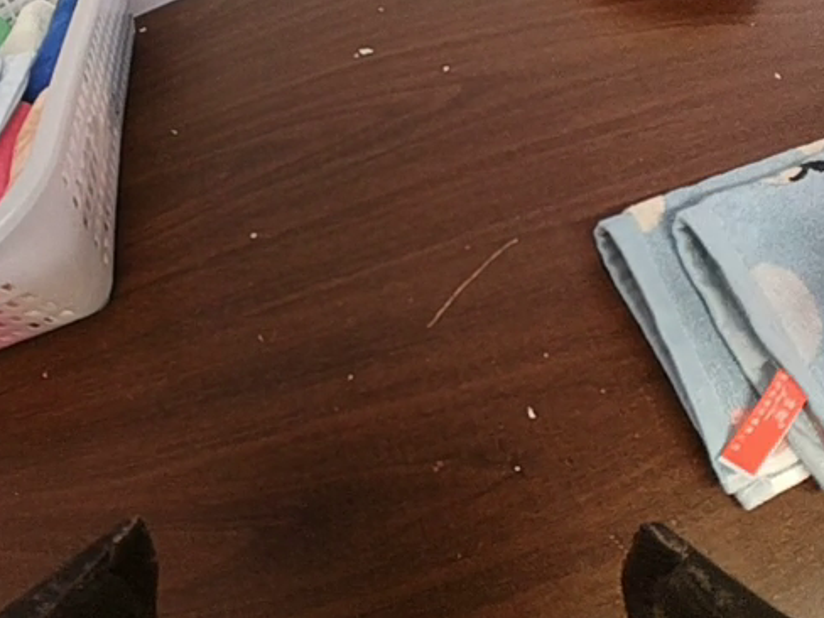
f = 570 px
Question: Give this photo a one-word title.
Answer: Tabletop

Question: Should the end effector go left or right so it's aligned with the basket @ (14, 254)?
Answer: left

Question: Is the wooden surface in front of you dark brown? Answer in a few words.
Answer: Yes, it's dark brown.

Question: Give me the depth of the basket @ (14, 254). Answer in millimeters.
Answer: approximately 187 millimeters

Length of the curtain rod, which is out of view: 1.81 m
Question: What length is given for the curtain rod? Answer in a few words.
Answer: 1.81 m

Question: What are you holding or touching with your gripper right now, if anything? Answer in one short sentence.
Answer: My gripper isn't holding or touching anything.

